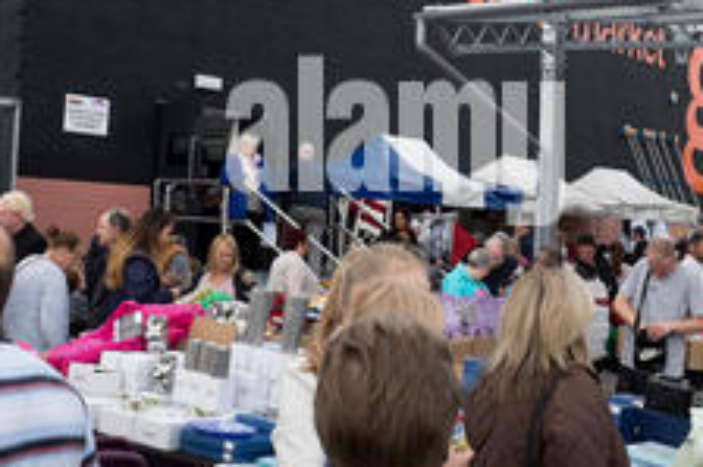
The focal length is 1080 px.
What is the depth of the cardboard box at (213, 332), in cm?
508.4
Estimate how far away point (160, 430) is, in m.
4.133
